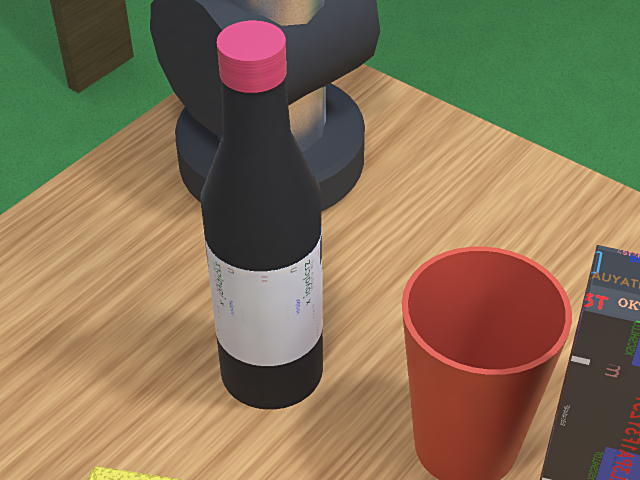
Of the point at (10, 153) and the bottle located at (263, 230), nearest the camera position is the bottle located at (263, 230).
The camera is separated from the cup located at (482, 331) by 59.0 centimeters.
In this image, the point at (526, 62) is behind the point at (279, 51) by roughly 192.4 centimeters.
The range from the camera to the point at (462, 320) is 58.5 centimeters.
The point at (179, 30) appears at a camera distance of 66.9 centimeters.
